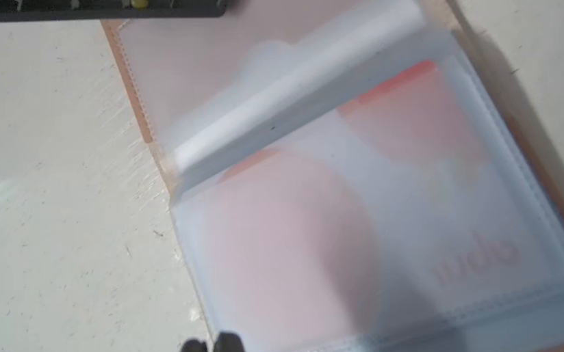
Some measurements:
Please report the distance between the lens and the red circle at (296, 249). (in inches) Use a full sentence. The estimated depth of the red circle at (296, 249) from the camera is 5.5 inches.
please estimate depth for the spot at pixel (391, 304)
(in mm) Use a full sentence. From the lens, the spot at pixel (391, 304) is about 134 millimetres away.
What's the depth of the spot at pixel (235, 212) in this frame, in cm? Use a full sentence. The spot at pixel (235, 212) appears at a camera distance of 14.5 centimetres.
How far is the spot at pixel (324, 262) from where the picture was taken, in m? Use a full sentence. Looking through the camera, the spot at pixel (324, 262) is about 0.138 metres away.
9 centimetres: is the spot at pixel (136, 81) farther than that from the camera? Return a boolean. True
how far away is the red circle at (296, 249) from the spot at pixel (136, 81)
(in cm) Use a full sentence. As the crow flies, the spot at pixel (136, 81) to the red circle at (296, 249) is 8.4 centimetres.
